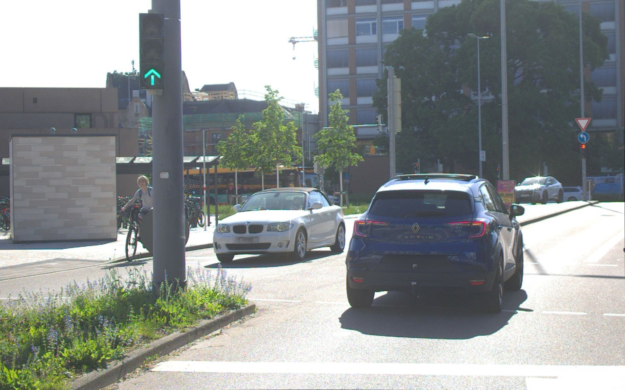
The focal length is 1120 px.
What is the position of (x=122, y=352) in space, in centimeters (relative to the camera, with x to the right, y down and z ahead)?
(-147, 126, 873)

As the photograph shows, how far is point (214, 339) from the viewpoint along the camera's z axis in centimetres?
1055

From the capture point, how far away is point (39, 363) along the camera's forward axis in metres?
7.84

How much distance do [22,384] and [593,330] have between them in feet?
21.4

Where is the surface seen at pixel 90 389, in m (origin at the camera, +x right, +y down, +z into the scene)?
(-1.51, 1.36, 7.68)

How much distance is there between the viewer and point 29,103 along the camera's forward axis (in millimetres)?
66230

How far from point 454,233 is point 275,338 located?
2529 mm

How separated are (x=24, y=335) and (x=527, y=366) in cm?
410

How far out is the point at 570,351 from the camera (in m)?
10.1

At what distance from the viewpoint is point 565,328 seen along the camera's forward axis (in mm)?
11816

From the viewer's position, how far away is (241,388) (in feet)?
26.8

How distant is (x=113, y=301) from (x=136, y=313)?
35 centimetres

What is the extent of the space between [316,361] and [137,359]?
1.55 metres

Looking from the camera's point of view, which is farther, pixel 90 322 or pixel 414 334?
pixel 414 334

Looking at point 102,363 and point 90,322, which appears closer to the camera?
point 102,363

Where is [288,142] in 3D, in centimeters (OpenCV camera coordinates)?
(-98, -215, 4964)

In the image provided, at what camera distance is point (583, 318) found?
12466 millimetres

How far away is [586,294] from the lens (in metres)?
14.9

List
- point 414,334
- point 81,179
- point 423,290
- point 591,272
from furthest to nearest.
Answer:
1. point 81,179
2. point 591,272
3. point 423,290
4. point 414,334

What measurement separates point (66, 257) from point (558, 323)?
13519 millimetres

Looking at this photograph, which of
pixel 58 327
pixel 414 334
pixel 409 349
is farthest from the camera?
pixel 414 334

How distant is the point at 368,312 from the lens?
1280 cm

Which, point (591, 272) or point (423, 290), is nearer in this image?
point (423, 290)
